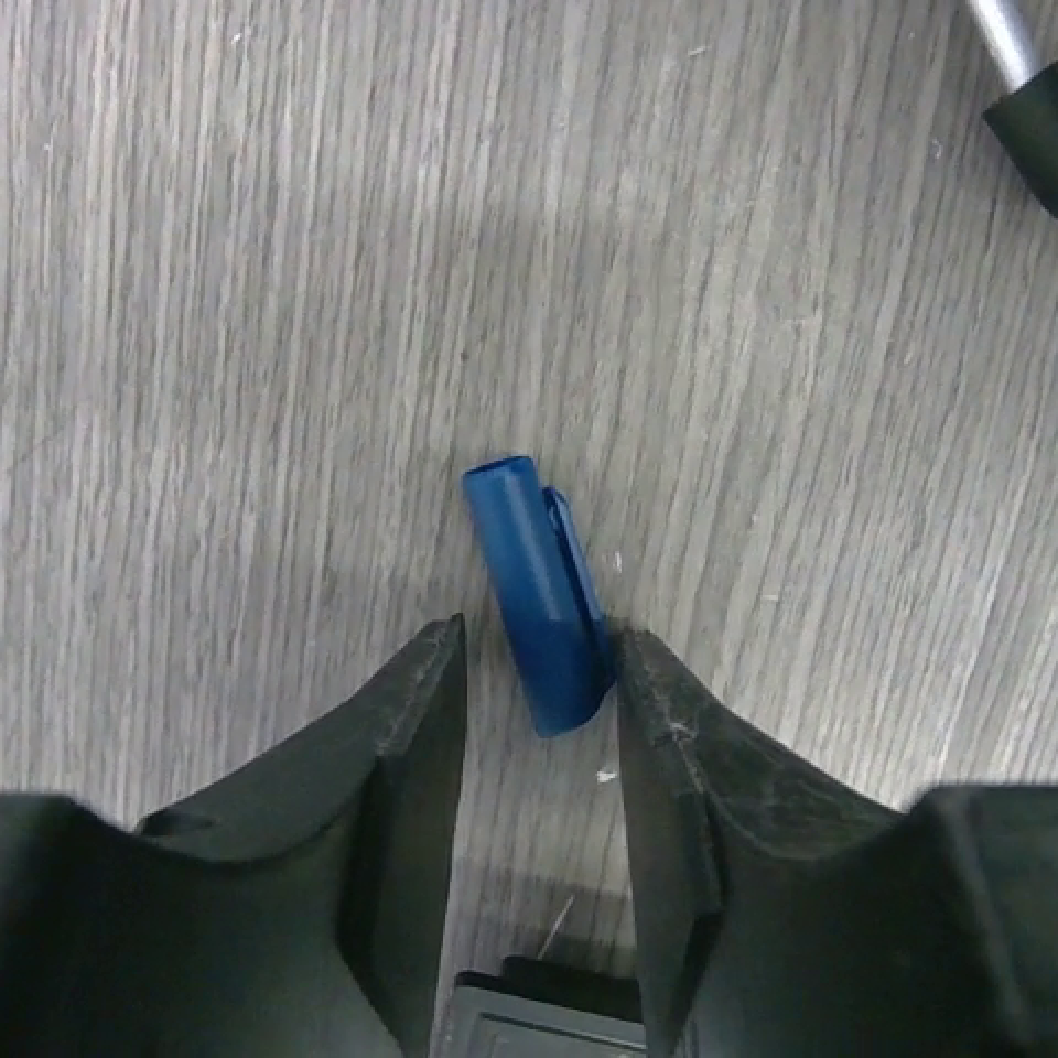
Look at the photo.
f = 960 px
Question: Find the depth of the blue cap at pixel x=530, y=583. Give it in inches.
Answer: 6

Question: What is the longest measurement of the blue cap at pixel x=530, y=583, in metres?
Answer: 0.04

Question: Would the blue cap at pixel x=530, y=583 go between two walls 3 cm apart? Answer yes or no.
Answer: yes

